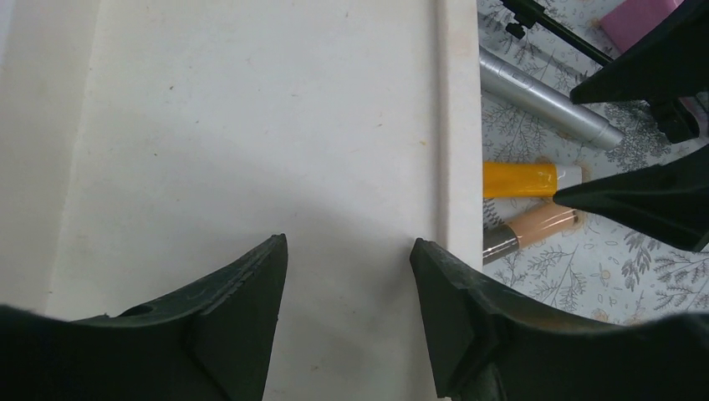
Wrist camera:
Which side would I find the silver-grey tube at column 508, row 83 on relative to my fingers, left or right? Answer in a sentence.
Answer: Relative to my fingers, the silver-grey tube at column 508, row 83 is on my right.
How much does the wrist need to advance for the fingertips to be even with the silver-grey tube at column 508, row 83? Round it. Answer in a sentence.
Answer: Moving straight along its axis, the tool tip reaches the level of the silver-grey tube at column 508, row 83 after 26 cm.
